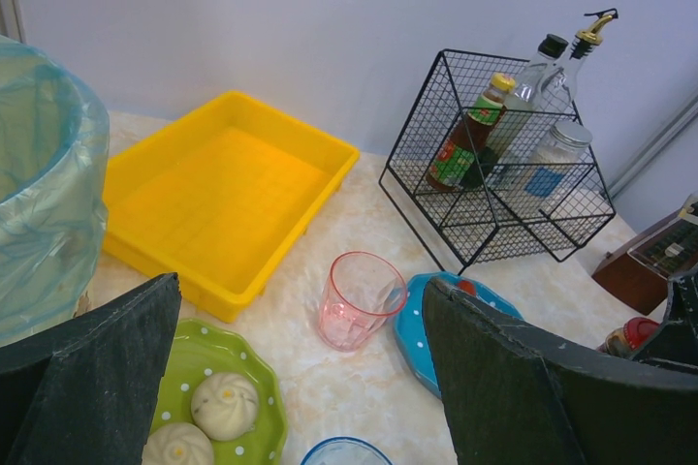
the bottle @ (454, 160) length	191 millimetres
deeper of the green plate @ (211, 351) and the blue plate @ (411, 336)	the blue plate
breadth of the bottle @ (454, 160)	49 millimetres
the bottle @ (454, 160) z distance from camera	648 millimetres
